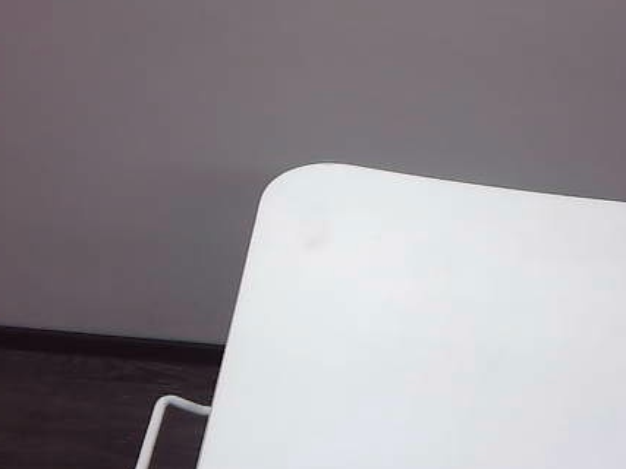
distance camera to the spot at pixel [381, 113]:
79.5 centimetres
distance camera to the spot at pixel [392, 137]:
81.5 centimetres
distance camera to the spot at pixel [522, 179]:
82.9 centimetres
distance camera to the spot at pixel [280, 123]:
82.4 centimetres
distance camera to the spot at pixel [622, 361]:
33.9 centimetres
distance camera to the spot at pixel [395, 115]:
79.4 centimetres
